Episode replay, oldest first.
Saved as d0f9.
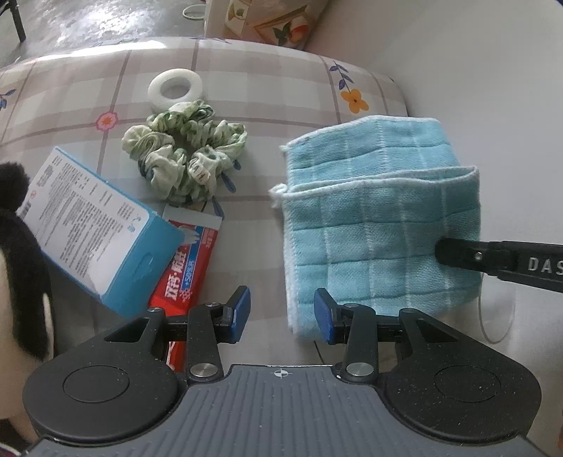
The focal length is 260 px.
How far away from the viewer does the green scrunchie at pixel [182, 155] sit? 15.7 cm.
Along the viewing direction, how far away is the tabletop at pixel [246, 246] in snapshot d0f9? 18.7 cm.
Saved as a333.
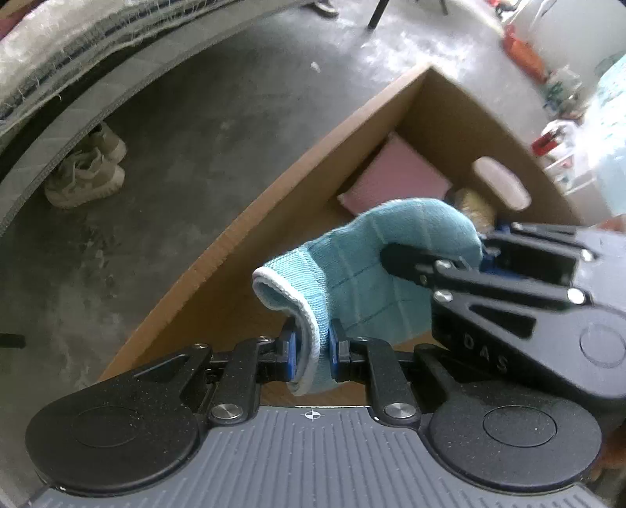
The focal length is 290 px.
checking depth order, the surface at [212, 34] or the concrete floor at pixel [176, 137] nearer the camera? The surface at [212, 34].
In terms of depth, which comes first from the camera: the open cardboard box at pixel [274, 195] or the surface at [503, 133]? The open cardboard box at pixel [274, 195].
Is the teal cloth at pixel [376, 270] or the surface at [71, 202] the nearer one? The teal cloth at pixel [376, 270].
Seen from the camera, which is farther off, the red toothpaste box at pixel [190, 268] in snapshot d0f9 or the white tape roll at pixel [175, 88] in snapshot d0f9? The white tape roll.
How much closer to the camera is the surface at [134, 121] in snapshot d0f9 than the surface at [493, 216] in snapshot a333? 10.1 cm.
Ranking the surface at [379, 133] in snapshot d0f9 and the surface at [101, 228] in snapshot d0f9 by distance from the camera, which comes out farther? The surface at [379, 133] in snapshot d0f9.
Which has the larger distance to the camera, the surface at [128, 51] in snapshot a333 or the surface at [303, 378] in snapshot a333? The surface at [128, 51] in snapshot a333.
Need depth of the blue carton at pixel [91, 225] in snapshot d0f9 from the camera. 13.5 cm.
